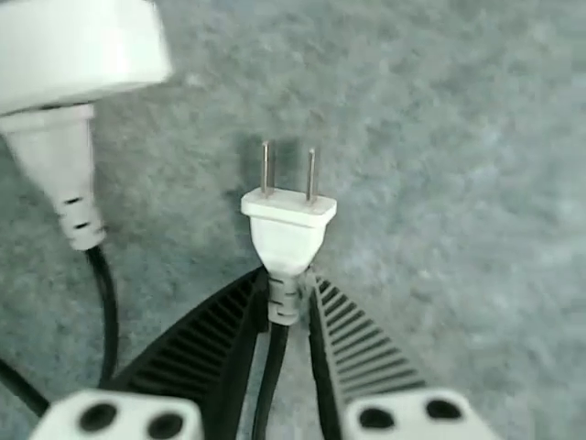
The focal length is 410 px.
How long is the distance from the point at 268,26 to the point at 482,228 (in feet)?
0.241

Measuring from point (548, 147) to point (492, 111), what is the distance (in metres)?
0.017

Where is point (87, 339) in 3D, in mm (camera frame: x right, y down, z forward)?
(-64, 38, 131)

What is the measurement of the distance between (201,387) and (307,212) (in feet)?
0.151

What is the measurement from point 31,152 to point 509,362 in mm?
141

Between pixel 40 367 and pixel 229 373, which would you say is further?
pixel 40 367

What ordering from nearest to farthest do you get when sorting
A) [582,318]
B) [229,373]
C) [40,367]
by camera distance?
1. [229,373]
2. [582,318]
3. [40,367]

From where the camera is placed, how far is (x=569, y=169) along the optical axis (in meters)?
0.101

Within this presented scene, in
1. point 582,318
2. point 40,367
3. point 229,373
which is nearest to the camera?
point 229,373

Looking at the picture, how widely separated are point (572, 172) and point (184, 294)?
108 mm

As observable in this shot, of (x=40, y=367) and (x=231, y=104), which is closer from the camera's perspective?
(x=231, y=104)

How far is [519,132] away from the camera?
100mm

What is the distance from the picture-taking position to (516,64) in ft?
0.314

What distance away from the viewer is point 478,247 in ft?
0.359

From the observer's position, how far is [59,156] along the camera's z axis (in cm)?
10.9

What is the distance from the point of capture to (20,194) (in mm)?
118

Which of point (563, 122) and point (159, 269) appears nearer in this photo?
point (563, 122)

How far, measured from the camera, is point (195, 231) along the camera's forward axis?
0.381 ft

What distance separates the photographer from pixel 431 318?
11.7 centimetres

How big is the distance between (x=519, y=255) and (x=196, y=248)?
0.087 meters

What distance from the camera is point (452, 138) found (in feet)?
0.334

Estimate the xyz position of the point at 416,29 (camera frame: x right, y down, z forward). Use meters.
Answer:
(0.029, -0.044, 0.096)

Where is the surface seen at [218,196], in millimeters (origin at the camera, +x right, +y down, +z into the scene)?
(-20, -6, 112)
